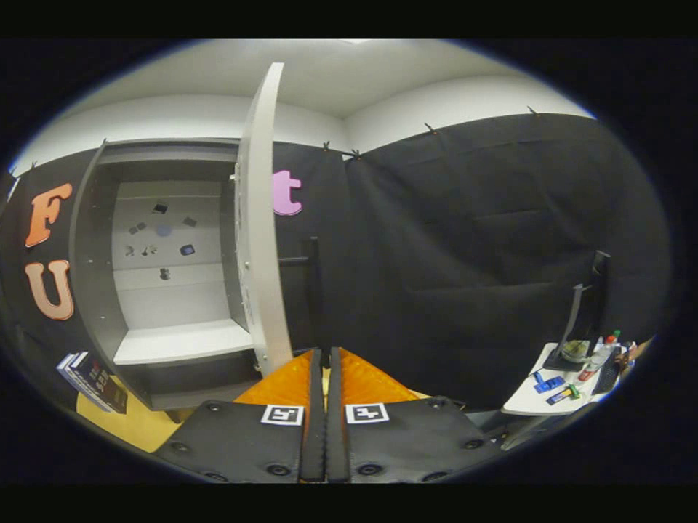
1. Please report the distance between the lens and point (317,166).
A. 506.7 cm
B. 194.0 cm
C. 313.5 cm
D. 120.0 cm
D.
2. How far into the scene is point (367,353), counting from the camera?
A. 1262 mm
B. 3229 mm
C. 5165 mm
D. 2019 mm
A.
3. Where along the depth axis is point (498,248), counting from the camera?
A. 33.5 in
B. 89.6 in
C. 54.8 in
A.
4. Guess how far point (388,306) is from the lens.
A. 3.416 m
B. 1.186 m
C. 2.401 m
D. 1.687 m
B.
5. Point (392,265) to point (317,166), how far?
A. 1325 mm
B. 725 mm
B.
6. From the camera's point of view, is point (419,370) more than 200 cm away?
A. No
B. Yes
A.
